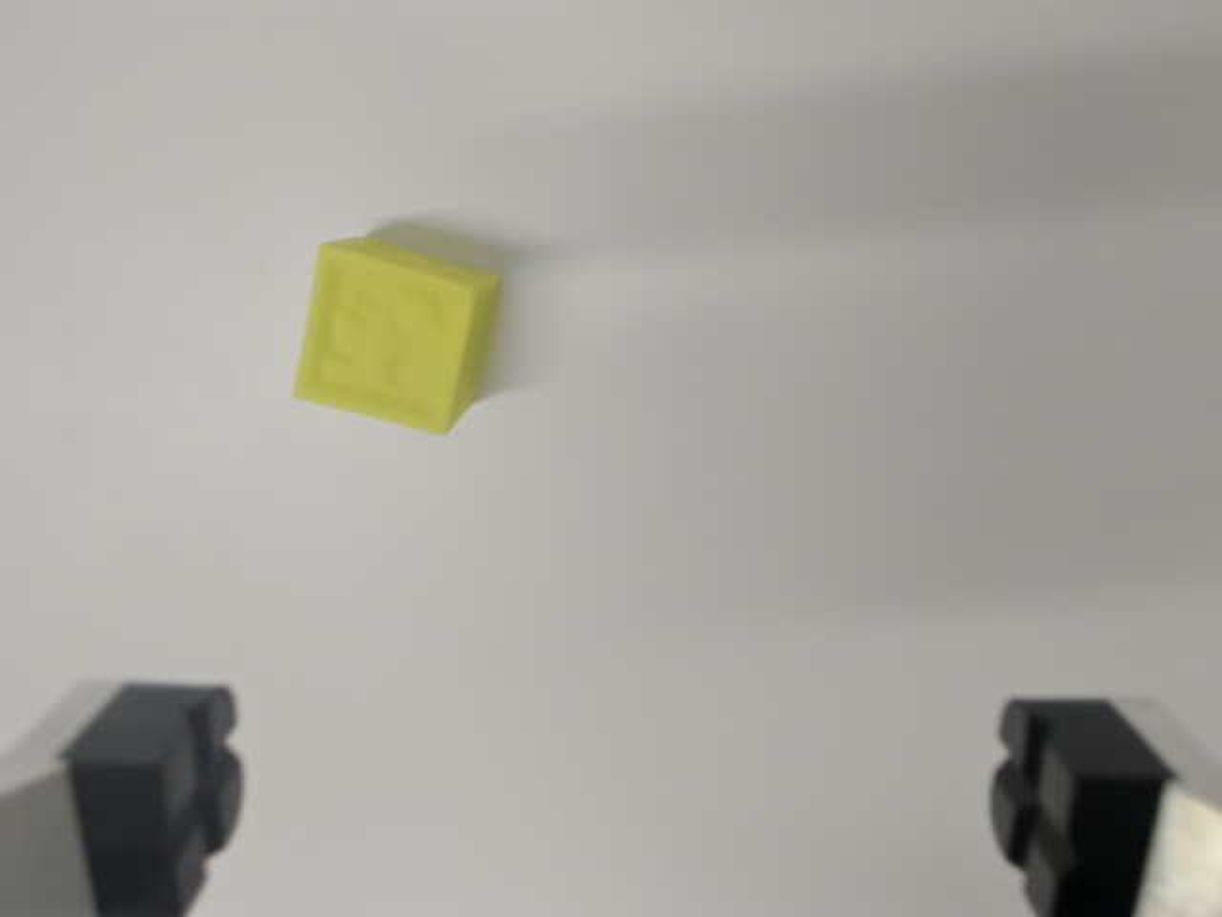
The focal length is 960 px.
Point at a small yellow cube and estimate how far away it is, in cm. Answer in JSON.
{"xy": [401, 319], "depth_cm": 33.6}
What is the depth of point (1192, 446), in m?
0.388
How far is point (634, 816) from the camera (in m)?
0.437
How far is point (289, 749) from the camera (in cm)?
43.3
